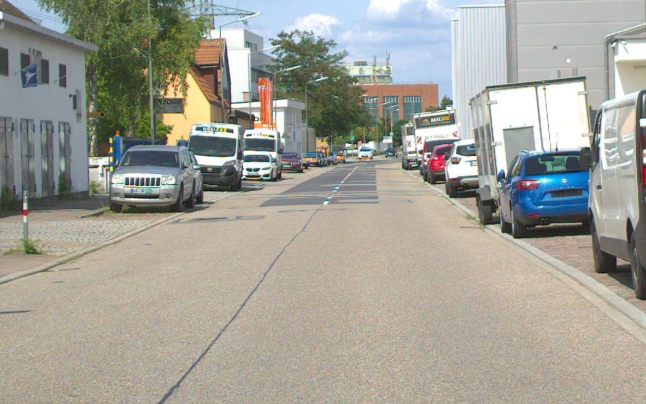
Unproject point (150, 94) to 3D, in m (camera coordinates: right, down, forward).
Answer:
(-7.08, -4.37, 76.97)

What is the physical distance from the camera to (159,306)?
18362mm

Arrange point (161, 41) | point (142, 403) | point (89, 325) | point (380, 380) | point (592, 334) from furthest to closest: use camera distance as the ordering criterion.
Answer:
point (161, 41)
point (89, 325)
point (592, 334)
point (380, 380)
point (142, 403)

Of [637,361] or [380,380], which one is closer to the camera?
[380,380]

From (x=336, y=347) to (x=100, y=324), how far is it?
10.9 feet

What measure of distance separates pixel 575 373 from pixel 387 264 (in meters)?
11.2

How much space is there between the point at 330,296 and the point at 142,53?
4960cm

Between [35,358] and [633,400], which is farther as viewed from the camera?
[35,358]

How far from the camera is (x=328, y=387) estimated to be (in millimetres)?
11738

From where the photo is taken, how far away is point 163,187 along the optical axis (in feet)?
155

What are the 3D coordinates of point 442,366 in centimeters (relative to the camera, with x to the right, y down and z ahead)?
(82, 111, 1278)

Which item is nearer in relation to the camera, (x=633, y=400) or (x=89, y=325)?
(x=633, y=400)

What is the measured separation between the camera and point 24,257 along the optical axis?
28.2 m

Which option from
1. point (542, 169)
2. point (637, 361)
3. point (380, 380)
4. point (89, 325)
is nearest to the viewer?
point (380, 380)

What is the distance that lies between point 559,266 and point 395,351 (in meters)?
9.32

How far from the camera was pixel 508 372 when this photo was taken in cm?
1241

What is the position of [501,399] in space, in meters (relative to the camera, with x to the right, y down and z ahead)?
(1.07, 1.18, 11.20)

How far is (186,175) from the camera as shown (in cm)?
4789

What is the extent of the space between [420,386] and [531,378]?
859 millimetres

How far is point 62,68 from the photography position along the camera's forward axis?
169 ft

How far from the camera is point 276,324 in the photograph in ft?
52.1

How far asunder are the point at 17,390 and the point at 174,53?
6427 centimetres

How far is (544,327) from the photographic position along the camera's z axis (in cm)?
1564
